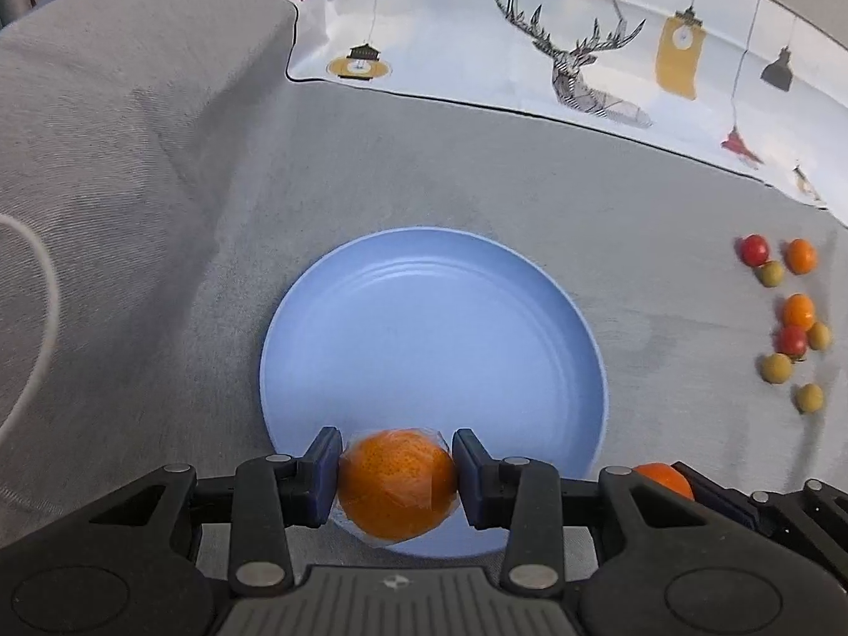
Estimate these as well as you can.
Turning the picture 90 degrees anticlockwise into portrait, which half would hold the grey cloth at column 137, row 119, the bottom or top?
bottom
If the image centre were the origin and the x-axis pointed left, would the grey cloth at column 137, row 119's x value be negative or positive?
positive
